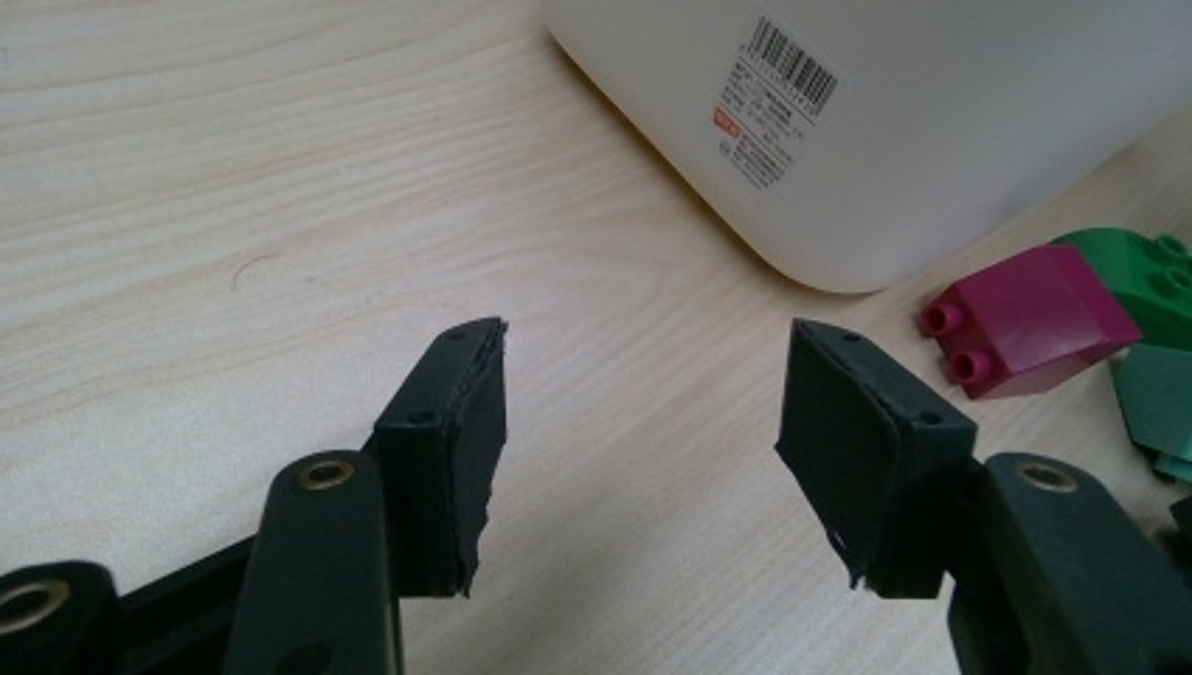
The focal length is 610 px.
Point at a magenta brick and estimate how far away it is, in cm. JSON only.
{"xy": [1027, 319], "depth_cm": 16.1}
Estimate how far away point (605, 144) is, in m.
0.201
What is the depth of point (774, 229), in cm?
16.3
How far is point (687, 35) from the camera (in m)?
0.156
